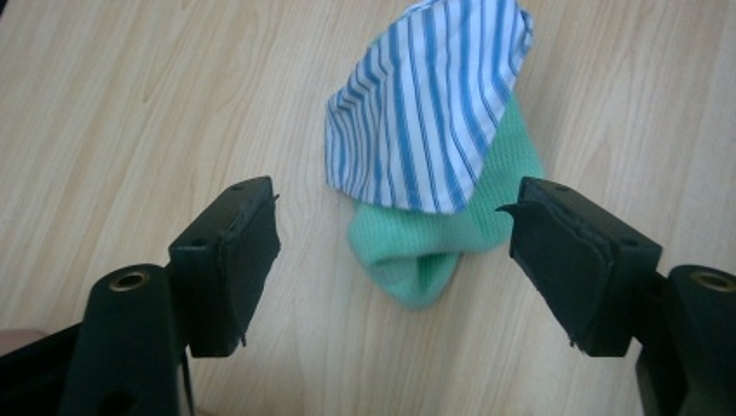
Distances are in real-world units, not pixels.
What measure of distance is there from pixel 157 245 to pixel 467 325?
0.201 metres

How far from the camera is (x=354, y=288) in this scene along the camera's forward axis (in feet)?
0.692

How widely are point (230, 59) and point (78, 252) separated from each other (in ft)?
0.560

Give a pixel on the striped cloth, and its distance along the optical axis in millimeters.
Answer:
(429,108), 136 millimeters

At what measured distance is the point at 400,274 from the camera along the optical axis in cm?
16.6

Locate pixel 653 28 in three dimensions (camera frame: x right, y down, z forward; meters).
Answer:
(0.152, -0.096, 0.199)

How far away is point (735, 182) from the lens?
178mm

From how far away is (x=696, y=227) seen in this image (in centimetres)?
17.9

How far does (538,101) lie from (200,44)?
0.749 ft

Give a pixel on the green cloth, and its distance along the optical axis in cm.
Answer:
(434, 248), 15.7 cm

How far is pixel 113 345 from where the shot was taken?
0.056m

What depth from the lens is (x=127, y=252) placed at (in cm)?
25.2

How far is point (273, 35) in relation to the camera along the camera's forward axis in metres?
0.252

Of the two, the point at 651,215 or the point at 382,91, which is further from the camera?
the point at 651,215

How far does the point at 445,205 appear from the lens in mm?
133

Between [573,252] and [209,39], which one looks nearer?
[573,252]

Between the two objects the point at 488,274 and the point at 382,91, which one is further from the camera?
the point at 488,274

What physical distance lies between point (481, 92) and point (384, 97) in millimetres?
37

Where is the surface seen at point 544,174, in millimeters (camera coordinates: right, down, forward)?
(93, -18, 199)
